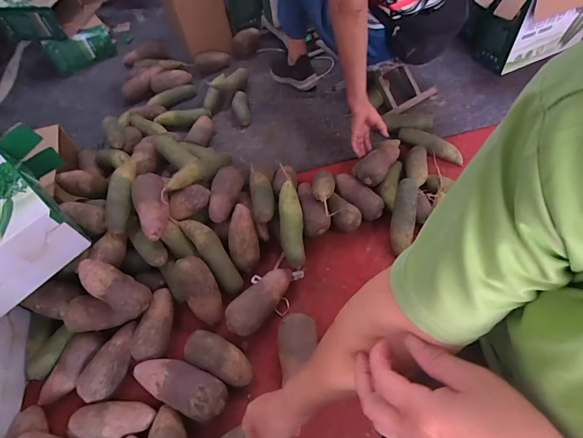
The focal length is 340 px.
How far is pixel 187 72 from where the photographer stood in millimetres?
1371

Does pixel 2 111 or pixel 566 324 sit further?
pixel 2 111

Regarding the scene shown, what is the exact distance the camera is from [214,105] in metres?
1.22

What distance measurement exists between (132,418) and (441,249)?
0.68 m

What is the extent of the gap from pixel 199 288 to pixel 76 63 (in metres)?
1.44

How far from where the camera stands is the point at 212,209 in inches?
32.97

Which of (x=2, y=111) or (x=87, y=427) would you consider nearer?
(x=87, y=427)

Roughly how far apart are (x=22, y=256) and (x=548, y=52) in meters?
1.69

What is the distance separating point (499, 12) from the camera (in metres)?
1.06

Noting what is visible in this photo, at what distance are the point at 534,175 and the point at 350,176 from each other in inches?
30.00

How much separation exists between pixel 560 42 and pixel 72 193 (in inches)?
65.73

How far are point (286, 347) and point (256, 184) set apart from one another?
41.1cm

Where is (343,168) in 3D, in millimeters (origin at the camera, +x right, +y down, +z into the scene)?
(154, -148, 1009)

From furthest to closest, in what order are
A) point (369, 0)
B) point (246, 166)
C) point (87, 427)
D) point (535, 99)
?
point (246, 166), point (369, 0), point (87, 427), point (535, 99)

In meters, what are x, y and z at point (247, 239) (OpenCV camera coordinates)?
(-0.103, 0.048, 0.809)

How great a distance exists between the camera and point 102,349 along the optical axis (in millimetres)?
709

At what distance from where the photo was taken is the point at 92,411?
642 millimetres

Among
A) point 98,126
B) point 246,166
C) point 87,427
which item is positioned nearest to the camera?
point 87,427

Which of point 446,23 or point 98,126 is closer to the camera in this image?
point 446,23

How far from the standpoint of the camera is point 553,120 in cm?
16.3

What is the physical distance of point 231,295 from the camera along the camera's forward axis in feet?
2.64

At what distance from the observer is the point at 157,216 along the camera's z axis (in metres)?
0.74

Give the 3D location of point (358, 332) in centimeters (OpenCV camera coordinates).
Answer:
(5.9, 10.0, 30.3)
